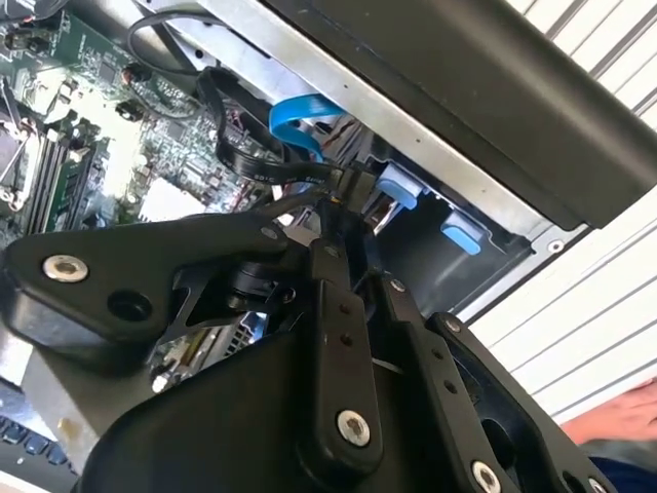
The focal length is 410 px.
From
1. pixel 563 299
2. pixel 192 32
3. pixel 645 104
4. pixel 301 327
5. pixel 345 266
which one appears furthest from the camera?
pixel 563 299

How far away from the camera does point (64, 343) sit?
6.6 centimetres

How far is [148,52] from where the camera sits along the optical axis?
286 mm

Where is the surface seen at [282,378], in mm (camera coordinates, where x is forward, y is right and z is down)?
(78, -8, 26)

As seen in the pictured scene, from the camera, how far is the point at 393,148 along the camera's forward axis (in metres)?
0.147

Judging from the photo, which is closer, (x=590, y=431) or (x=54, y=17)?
(x=54, y=17)

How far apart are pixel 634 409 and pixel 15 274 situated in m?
0.702

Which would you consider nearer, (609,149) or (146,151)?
(609,149)

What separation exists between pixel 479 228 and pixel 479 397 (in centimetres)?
7.1

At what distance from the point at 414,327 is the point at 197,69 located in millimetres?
262

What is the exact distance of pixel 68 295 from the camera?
6.6 cm

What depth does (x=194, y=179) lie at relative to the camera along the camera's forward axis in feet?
1.051

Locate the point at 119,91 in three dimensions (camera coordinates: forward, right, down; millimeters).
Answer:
(294, -151, -112)

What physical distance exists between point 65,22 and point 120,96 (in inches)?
2.19

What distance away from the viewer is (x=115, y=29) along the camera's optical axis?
0.923ft

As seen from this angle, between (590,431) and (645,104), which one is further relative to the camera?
(590,431)

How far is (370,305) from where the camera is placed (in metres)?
0.123

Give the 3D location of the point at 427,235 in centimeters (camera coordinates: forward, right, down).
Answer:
(21.7, 5.4, -0.5)

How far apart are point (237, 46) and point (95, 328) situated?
16.3cm

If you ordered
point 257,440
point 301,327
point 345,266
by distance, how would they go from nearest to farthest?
point 257,440 < point 301,327 < point 345,266

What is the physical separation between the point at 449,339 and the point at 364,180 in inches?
2.07

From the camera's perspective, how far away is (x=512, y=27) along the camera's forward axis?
0.114 m

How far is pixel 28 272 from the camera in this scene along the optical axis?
6.5 cm
